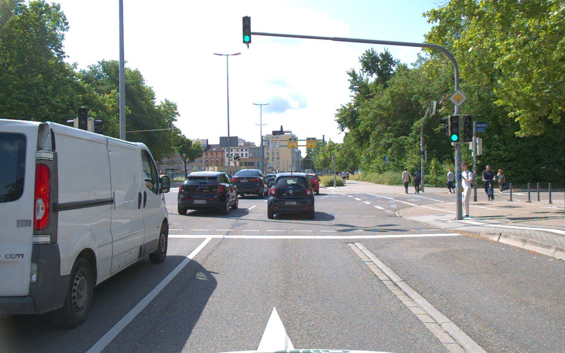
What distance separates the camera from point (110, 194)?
543 centimetres

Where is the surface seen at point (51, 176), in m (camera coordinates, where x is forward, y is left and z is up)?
(4.07, 2.02, -0.03)

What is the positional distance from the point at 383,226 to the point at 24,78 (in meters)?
32.8

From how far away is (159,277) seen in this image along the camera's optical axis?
22.8 feet

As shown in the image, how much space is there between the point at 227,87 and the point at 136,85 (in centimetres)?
3240

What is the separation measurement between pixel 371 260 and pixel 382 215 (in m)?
9.77

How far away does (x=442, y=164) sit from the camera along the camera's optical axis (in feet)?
148

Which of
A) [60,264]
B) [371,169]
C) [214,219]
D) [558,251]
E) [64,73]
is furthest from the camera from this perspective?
[371,169]

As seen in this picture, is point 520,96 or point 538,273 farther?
point 520,96

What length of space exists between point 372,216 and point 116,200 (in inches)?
515

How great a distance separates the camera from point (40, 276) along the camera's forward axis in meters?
3.79

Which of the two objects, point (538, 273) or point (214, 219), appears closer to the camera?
point (538, 273)

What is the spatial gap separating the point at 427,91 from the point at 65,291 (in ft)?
148

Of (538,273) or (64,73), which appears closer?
(538,273)

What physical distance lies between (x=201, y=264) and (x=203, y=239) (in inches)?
120

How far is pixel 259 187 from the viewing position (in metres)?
27.6

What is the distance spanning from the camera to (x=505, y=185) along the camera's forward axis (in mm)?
34229

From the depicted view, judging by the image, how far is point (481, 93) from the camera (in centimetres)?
4297

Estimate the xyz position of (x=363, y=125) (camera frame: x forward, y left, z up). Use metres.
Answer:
(66.91, -10.76, 6.43)

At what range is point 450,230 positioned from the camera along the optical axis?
501 inches

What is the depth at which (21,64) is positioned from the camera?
38523 mm

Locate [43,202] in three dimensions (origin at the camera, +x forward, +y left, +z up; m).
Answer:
(3.94, 2.02, -0.23)

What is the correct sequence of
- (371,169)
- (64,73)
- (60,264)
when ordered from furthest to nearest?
1. (371,169)
2. (64,73)
3. (60,264)
